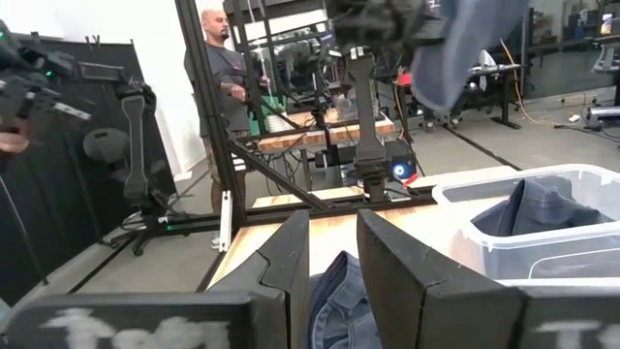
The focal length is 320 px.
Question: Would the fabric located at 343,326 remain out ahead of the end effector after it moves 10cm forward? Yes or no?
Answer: yes

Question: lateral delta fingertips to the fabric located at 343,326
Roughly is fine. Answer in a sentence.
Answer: Measured left/right from the fingertips, the fabric located at 343,326 sits 4cm to the right.

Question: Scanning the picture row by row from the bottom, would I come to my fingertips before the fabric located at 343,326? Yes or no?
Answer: No.

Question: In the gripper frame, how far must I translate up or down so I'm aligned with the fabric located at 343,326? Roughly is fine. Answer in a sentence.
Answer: Viewed through the wrist-mounted camera, the fabric located at 343,326 is displaced vertically from the gripper's boresight by 31cm down.

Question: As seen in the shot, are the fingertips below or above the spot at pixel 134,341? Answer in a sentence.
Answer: The fingertips appear above the spot at pixel 134,341 in the shot.

